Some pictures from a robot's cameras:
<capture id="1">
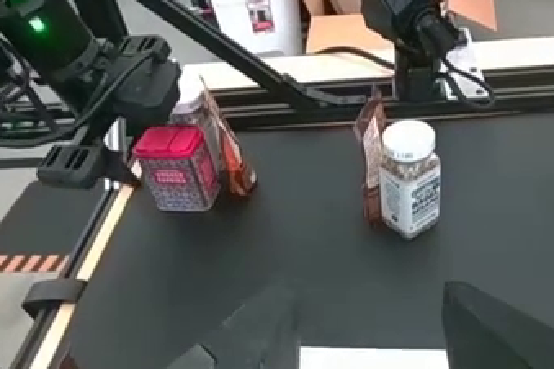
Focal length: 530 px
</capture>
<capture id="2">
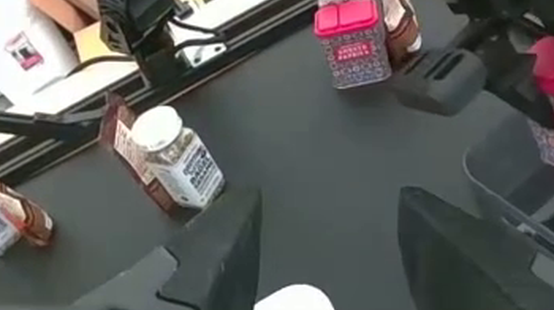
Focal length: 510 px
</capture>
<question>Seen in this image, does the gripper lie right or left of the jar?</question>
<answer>right</answer>
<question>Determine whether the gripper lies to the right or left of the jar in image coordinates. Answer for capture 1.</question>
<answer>left</answer>
